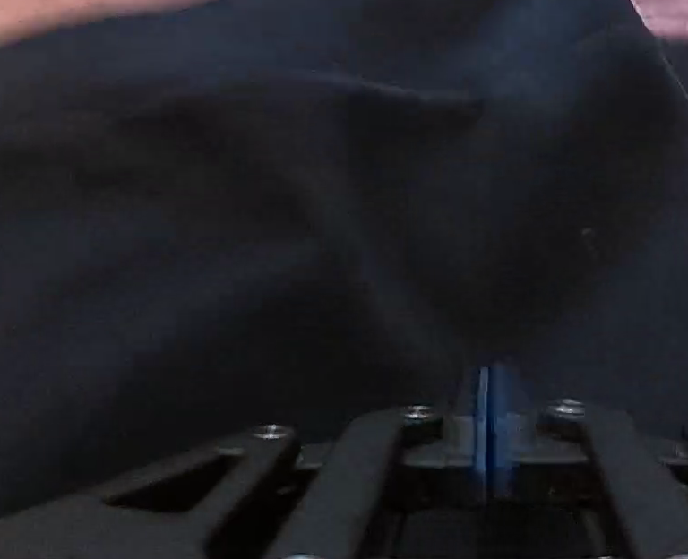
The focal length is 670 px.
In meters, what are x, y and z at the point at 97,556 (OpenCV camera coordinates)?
(-0.028, 0.029, 0.064)

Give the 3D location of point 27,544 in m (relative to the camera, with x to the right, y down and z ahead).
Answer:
(-0.038, 0.030, 0.066)

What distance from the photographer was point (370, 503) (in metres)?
0.074

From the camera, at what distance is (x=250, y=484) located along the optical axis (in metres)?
0.081

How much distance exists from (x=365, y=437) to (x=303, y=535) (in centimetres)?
2.8

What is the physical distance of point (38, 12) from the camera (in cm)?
38.4

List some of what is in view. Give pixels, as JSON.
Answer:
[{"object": "black garment", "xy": [222, 176]}]

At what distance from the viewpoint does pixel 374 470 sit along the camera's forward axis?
0.083 metres

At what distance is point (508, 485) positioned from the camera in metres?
0.096

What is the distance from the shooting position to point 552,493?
0.305 feet

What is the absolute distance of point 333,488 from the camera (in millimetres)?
78

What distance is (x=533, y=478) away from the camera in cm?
9.3
